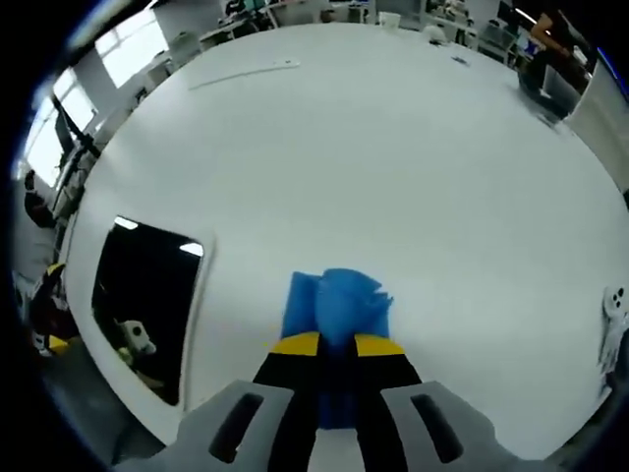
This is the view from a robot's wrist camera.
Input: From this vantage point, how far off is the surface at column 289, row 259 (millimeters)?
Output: 146
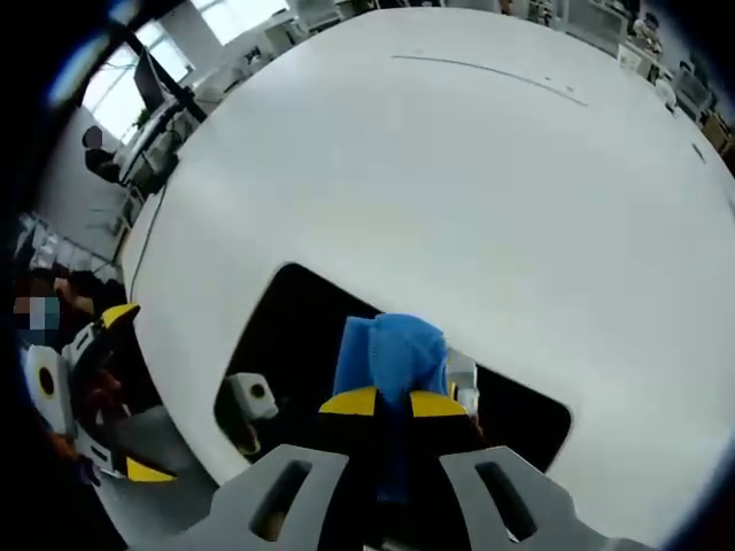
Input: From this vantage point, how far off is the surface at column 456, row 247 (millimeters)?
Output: 151
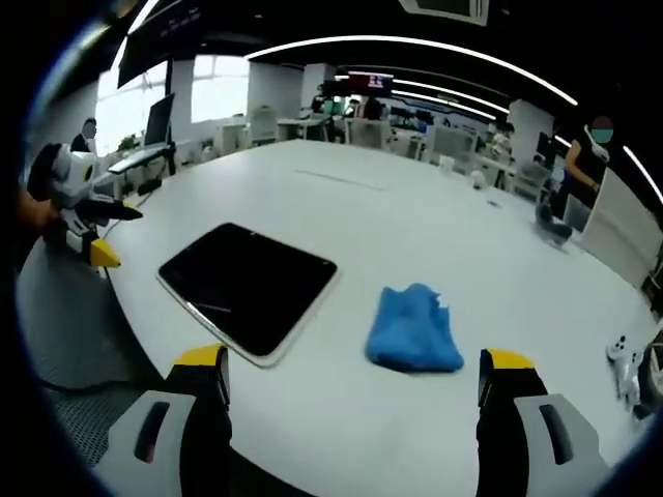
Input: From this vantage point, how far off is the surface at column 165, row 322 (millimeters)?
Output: 175
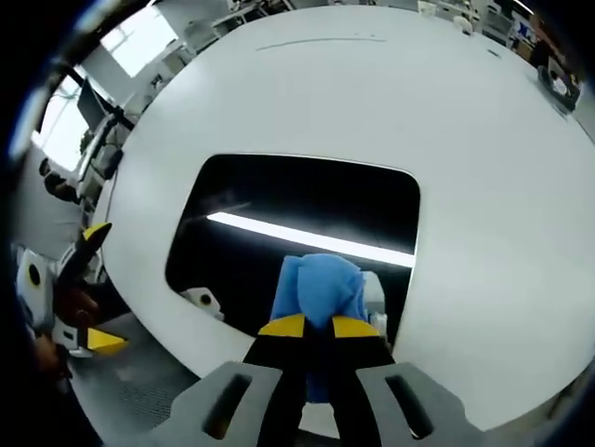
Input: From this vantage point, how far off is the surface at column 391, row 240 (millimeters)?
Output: 133
